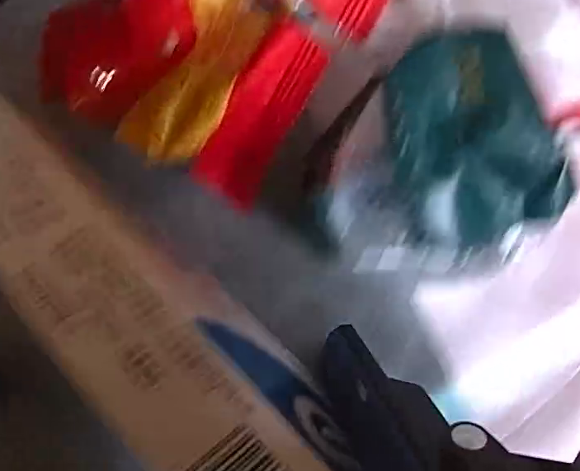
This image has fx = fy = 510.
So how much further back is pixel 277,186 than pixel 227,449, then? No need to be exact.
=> 57 mm
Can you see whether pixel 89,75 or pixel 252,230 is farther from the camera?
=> pixel 252,230
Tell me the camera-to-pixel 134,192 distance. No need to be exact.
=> 146 mm
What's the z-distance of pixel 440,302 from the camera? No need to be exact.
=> 145 mm
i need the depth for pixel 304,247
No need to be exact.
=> 146 mm
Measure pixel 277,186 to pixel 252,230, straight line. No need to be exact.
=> 17 mm
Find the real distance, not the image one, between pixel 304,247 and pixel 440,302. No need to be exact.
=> 44 mm
